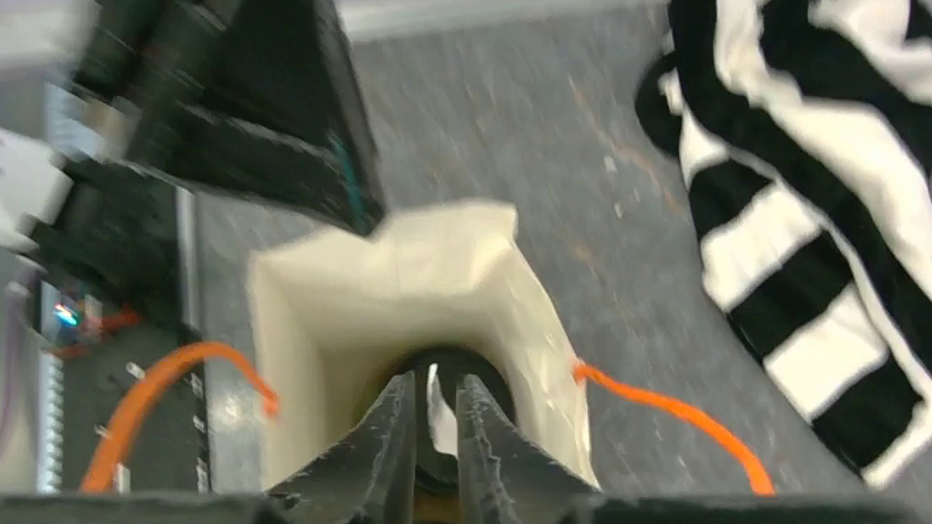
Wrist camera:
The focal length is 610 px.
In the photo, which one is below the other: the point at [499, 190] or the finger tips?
the finger tips
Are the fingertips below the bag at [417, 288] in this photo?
yes
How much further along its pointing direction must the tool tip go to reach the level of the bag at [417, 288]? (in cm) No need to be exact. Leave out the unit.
12
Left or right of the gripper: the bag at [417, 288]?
left
